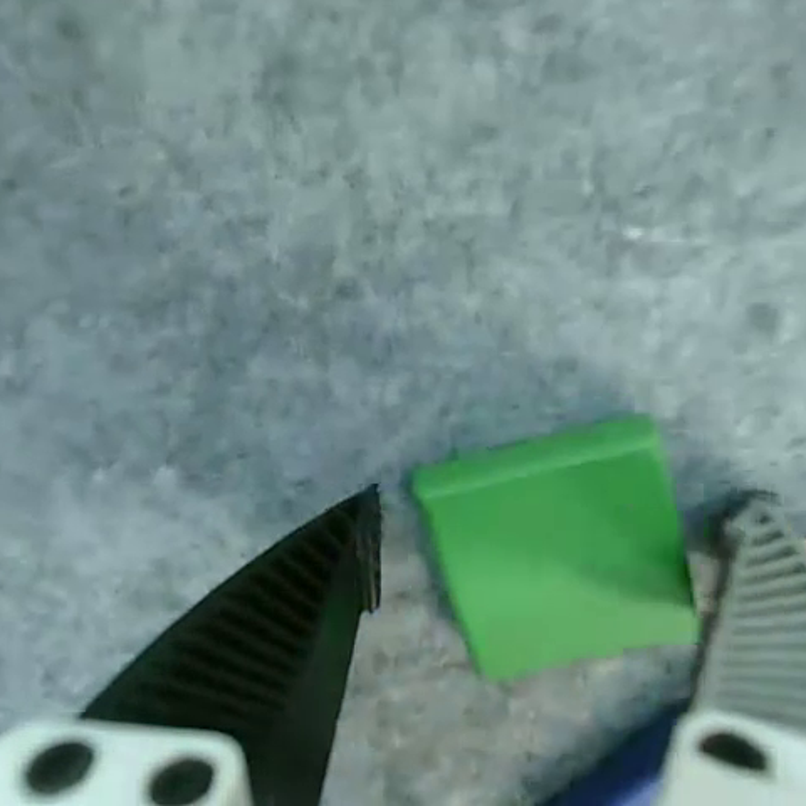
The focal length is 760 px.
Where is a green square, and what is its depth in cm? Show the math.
Pixel: (554, 529)
Edge pixels: (445, 582), (680, 524)
Size in the image = √((680 − 445)² + (582 − 524)²) = 242 px
Physical size ≈ 3.3 cm
Depth = focal length × physical size / size in the image = 760 × 3.3 / 242 = 10.4 cm
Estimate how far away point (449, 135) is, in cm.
9.4
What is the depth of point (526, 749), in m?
0.132
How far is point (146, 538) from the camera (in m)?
0.118
